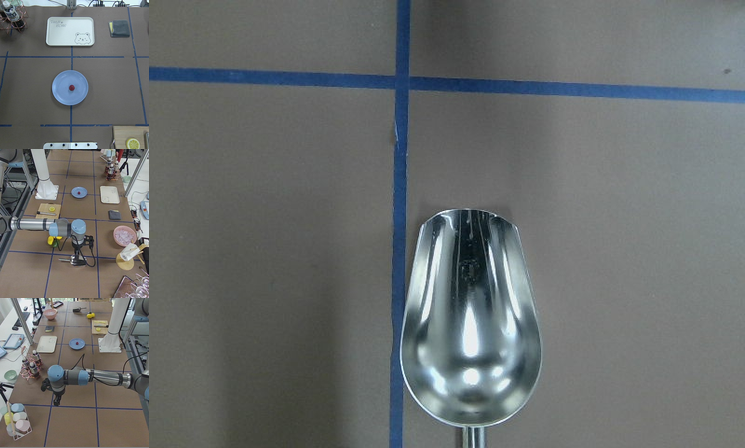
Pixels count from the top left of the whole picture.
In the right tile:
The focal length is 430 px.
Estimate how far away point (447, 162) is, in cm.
33.1
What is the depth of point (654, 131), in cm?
34.5
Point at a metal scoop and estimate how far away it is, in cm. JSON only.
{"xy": [471, 316], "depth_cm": 31.3}
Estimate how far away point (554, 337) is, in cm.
34.2
